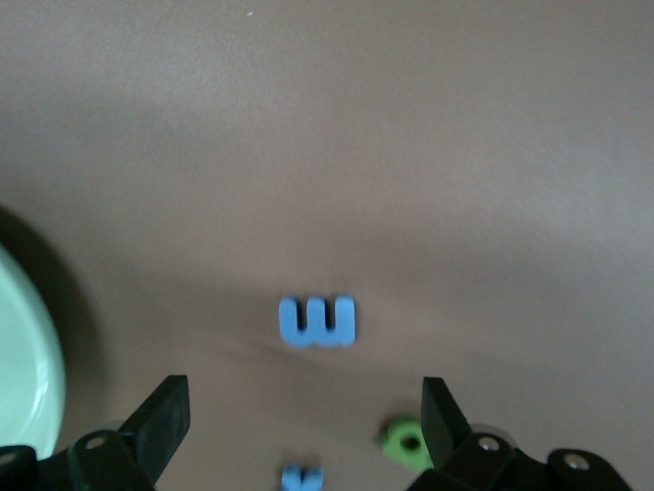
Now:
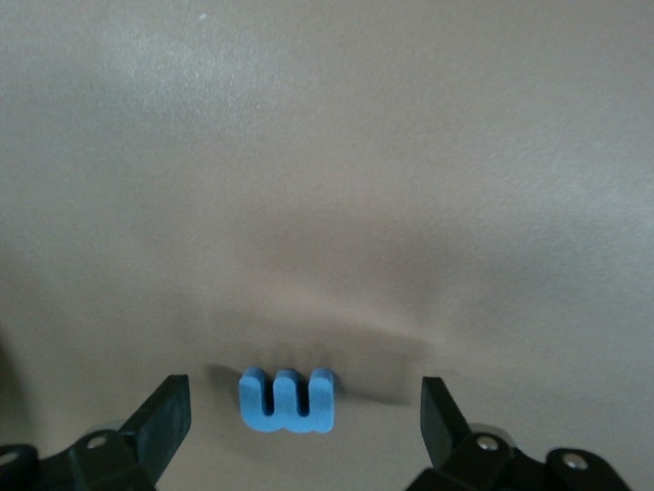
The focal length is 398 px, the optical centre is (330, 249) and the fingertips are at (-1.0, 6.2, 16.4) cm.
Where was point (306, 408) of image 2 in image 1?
[333, 325]
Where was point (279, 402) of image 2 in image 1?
[311, 321]
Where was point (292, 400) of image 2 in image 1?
[322, 319]
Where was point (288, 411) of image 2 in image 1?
[318, 329]
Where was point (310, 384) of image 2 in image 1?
[336, 305]
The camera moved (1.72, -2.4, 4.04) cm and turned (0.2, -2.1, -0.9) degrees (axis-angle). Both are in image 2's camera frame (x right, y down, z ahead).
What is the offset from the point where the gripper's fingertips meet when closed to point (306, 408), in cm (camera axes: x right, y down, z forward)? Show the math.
Same point in image 1: (333, 325)
Lens distortion: small
Corrected for the turn = (333, 325) rotated by (-0.2, 2.1, 0.9) degrees = (346, 327)
Parallax in y = 327 - 408 = -81 px
Pixels from centre = 327 - 249 = 78 px
Depth = (focal length · move down - pixels from centre · move ahead) / parallax = (398 · (-2.4) - 78 · 4.04) / (-81) = (-955.2 - 315.12) / (-81) = -1270.32 / (-81) = 15.7 cm
Right of the camera = (x - centre x) · depth / focal length = (306 - 330) · 15.7 / 398 = -0.9 cm
Down from the camera = (y - centre y) · depth / focal length = (408 - 249) · 15.7 / 398 = 6.3 cm
Offset = (right, down, depth) - fingertips = (-0.9, 6.3, 15.7) - (-1.0, 6.2, 16.4) = (0.1, 0.1, -0.7) cm
If I closed now, would that point be between the fingertips? yes
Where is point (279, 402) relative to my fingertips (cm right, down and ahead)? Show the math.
Same point in image 1: (311, 321)
Lens distortion: small
Corrected for the turn = (311, 321) rotated by (-0.2, 2.1, 0.9) degrees = (324, 322)
Parallax in y = 322 - 402 = -80 px
Pixels from centre = 322 - 249 = 73 px
Depth = (focal length · move down - pixels from centre · move ahead) / parallax = (398 · (-2.4) - 73 · 4.04) / (-80) = (-955.2 - 294.92) / (-80) = -1250.12 / (-80) = 15.6 cm
Right of the camera = (x - centre x) · depth / focal length = (279 - 330) · 15.6 / 398 = -2.0 cm
Down from the camera = (y - centre y) · depth / focal length = (402 - 249) · 15.6 / 398 = 6.0 cm
Offset = (right, down, depth) - fingertips = (-2.0, 6.0, 15.6) - (-1.0, 6.2, 16.4) = (-1.0, -0.2, -0.8) cm
If I closed now, would that point be between the fingertips? yes
